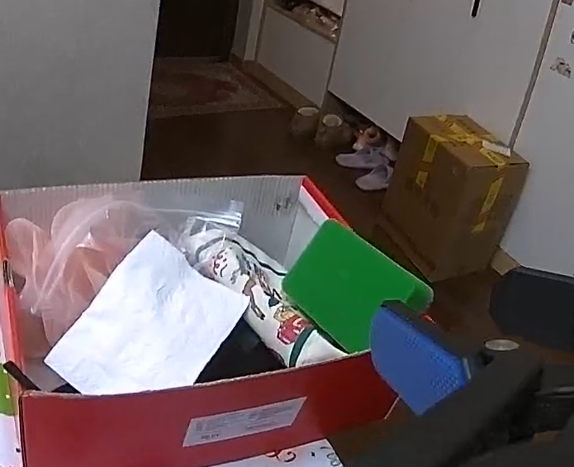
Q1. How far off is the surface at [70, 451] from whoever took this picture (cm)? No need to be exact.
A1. 33 cm or so.

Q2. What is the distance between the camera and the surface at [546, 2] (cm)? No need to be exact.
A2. The surface at [546, 2] sits about 173 cm away.

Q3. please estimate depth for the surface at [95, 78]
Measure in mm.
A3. Roughly 1303 mm from the viewpoint.

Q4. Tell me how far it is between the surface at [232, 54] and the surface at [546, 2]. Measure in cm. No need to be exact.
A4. Around 193 cm, point to point.

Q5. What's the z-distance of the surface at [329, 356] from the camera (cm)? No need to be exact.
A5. Close to 39 cm.

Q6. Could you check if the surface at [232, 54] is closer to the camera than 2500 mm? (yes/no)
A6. no

